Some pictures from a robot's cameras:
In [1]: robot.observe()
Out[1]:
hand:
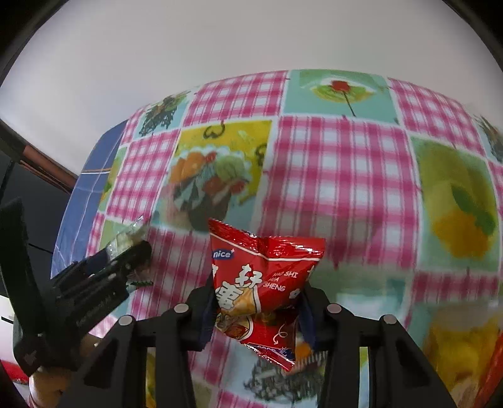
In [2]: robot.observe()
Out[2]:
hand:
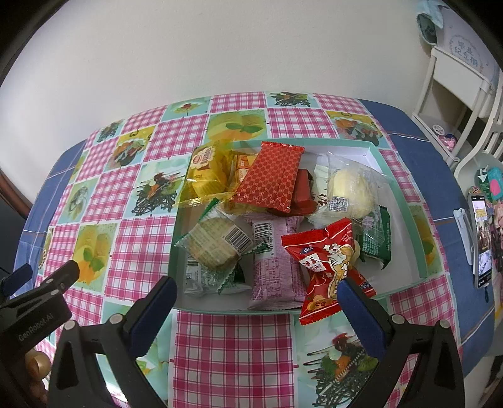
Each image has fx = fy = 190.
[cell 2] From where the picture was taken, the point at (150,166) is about 12.1 inches away.
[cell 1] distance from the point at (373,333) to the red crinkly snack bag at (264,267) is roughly 2.4 inches
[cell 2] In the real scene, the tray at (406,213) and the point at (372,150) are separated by 4.8 inches, point to point.
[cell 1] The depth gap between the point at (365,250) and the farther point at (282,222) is 1.0 inches.
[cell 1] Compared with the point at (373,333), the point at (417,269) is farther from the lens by 1.4 inches.
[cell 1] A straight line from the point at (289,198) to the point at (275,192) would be 0.5 inches long.
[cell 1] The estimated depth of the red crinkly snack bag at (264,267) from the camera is 3.5 inches.
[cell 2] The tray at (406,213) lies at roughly 7.9 inches from the camera.
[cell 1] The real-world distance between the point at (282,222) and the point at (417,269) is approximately 4.2 inches.
